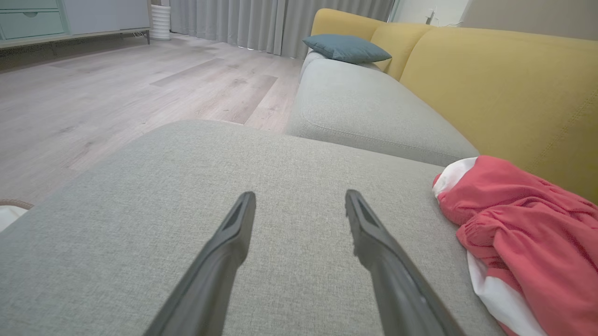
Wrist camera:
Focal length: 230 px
**Please report the distance between the lens and the surface at x=270, y=266. In feet, please.**
Approx. 0.6 ft.

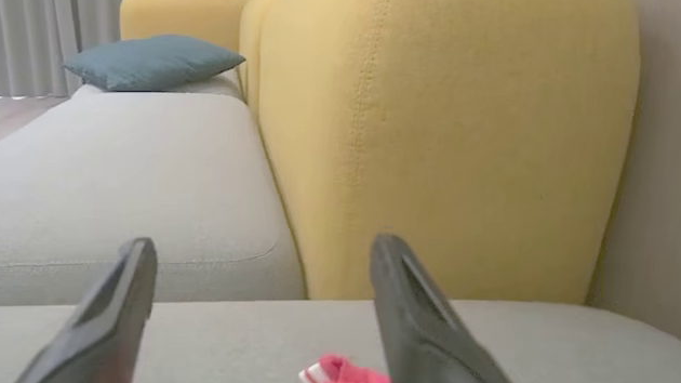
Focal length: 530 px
**Please report the distance between the lens and the surface at x=583, y=266. In feet, please.**
Approx. 2.0 ft.

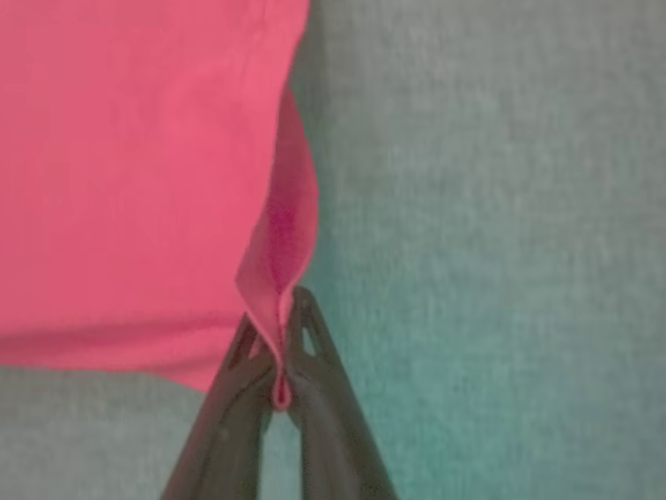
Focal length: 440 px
**Please report the distance between the lens and the surface at x=593, y=497. In feet, please.**
Approx. 0.4 ft.

